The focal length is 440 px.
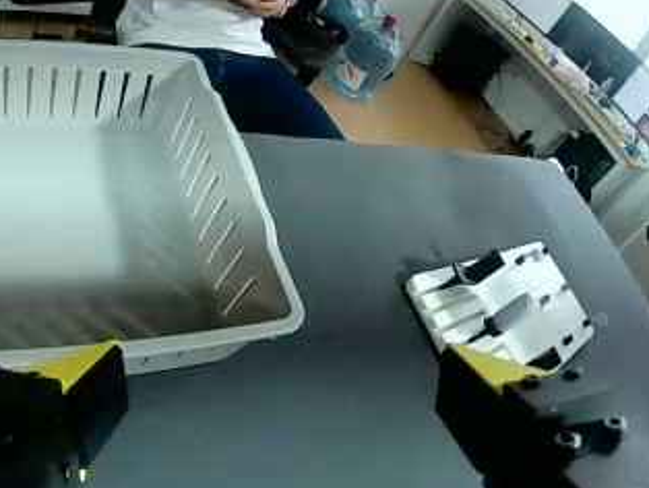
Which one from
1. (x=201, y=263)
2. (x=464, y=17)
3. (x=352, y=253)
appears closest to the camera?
(x=201, y=263)

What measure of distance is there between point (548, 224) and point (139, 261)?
623 millimetres

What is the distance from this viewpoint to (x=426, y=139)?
2.33 meters

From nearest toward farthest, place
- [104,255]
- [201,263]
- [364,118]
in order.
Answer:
[104,255], [201,263], [364,118]

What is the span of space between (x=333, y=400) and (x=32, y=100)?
1.066 ft

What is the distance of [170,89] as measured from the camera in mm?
332

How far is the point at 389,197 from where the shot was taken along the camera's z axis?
47.0 centimetres

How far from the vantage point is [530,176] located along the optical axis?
2.413ft

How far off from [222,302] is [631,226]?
2.90 metres

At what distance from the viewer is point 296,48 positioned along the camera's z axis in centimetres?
103.1

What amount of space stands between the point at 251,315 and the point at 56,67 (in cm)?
24.0

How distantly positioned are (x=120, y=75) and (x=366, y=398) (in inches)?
12.36

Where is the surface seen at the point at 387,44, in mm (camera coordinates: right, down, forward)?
(333, -982, 1996)

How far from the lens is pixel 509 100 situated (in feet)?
9.88

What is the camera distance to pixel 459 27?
2.94 meters

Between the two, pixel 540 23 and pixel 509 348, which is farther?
pixel 540 23

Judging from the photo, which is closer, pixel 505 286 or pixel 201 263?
pixel 201 263

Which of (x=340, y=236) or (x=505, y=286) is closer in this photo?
(x=340, y=236)

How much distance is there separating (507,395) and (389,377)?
10.01 inches

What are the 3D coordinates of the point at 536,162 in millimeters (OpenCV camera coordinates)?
(439, -154, 810)

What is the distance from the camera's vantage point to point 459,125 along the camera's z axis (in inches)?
106.45

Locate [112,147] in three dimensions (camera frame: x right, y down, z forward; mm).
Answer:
(-175, -77, 323)

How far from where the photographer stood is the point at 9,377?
6.8cm
